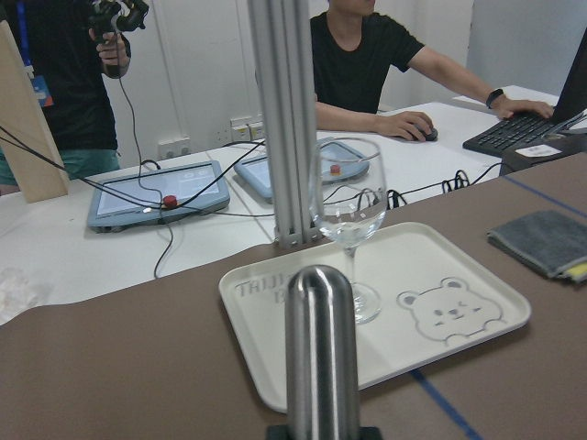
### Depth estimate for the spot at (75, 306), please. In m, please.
Approx. 0.494m.

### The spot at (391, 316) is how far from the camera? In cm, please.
Approx. 42.9cm.

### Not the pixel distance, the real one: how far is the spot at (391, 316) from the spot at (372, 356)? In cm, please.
Approx. 5.3cm.

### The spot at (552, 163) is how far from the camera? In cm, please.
Approx. 67.4cm.

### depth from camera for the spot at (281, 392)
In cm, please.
Approx. 37.1cm.

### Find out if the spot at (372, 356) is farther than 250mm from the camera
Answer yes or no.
Yes.

